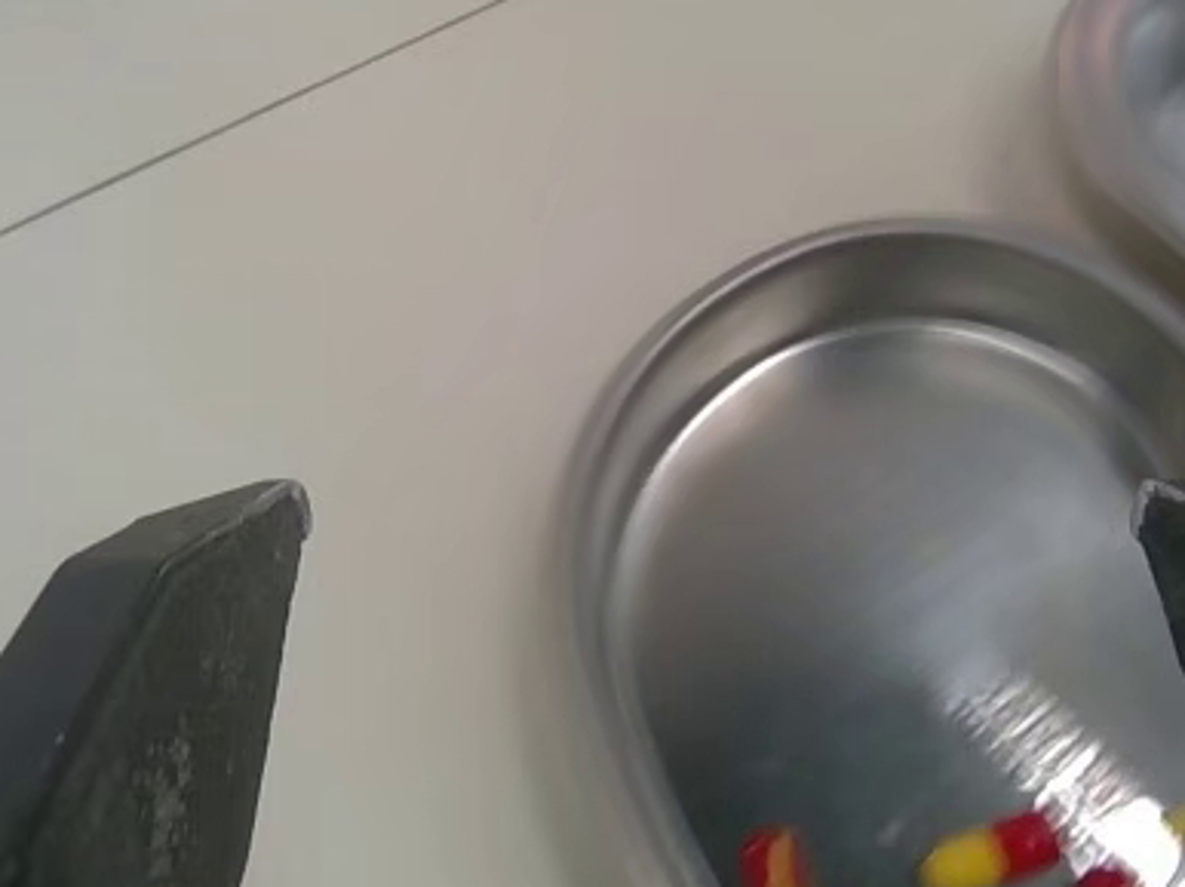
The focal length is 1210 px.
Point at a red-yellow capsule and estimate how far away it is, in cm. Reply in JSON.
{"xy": [974, 863], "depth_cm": 17.1}
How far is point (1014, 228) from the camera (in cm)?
20.4
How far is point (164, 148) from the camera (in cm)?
28.0
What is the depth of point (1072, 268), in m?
0.203
